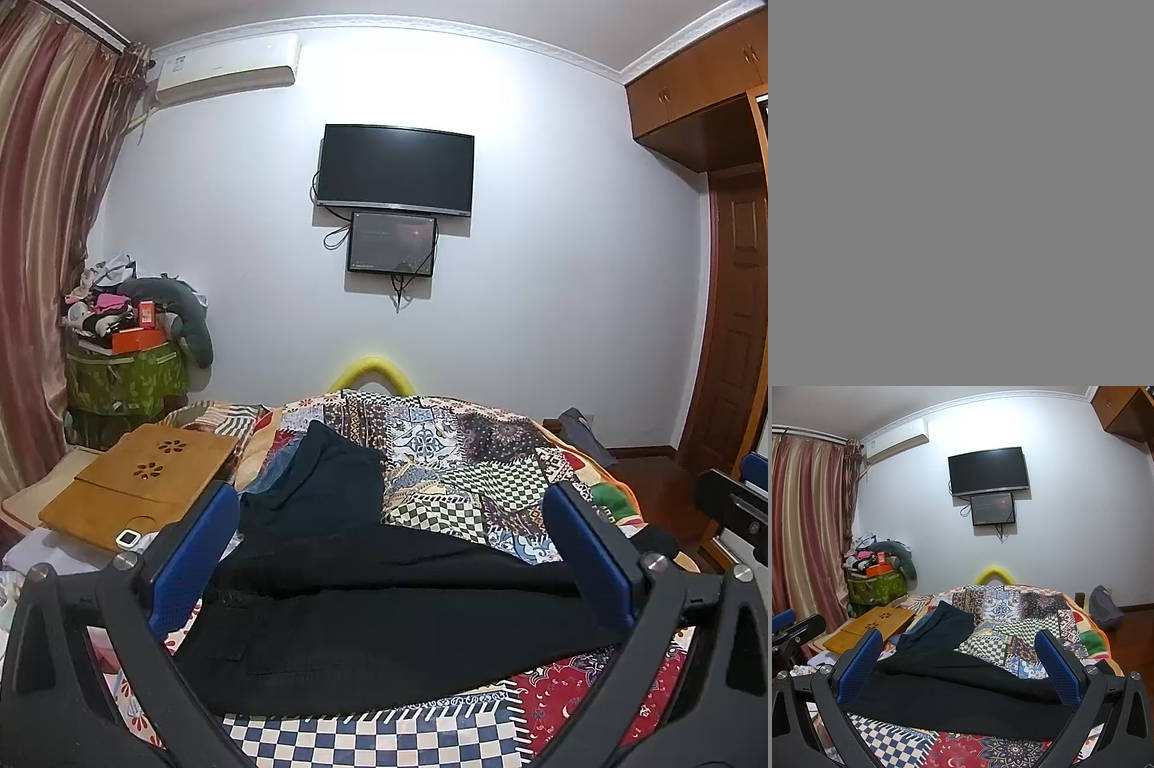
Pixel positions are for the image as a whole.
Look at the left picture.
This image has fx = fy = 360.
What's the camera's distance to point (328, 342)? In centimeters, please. 178 centimeters.
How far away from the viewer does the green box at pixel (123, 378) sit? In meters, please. 1.32 meters.
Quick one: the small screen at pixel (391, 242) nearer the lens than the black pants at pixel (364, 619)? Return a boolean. False
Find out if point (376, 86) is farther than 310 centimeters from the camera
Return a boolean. False
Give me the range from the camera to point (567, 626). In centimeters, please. 28 centimeters.
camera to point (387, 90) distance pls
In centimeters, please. 142 centimeters.
